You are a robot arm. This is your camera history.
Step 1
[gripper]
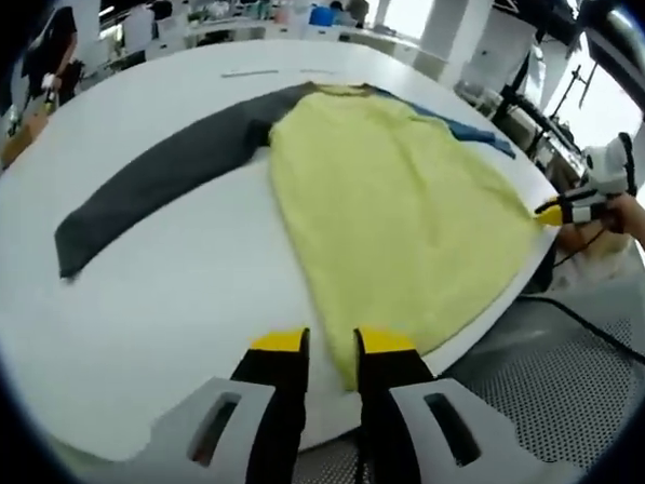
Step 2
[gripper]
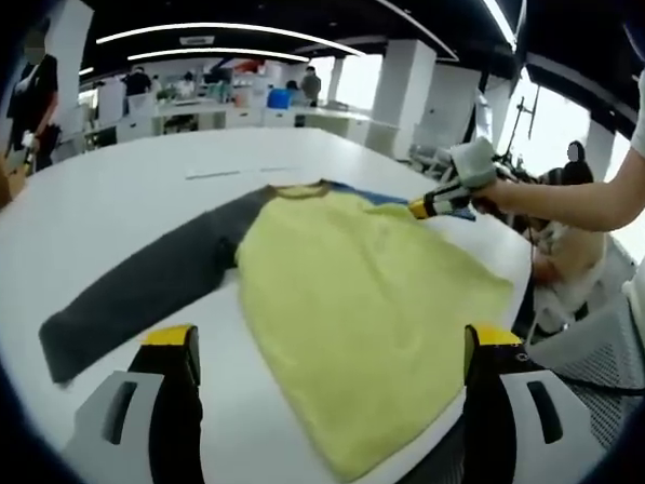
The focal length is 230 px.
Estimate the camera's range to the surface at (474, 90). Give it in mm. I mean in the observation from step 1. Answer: I'd say 2085 mm.
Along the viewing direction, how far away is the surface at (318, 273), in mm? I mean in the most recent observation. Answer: Looks like 262 mm.
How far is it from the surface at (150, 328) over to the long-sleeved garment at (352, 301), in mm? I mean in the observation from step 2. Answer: They're about 209 mm apart.
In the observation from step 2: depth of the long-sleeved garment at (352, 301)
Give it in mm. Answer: The camera is 236 mm from the long-sleeved garment at (352, 301).
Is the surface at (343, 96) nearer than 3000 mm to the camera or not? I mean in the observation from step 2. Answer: Nope
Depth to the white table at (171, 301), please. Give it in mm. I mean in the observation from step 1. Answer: Close to 132 mm.
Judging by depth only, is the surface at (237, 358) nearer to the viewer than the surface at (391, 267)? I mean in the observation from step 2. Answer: Yep
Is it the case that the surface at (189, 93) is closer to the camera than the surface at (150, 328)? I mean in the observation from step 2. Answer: Nope
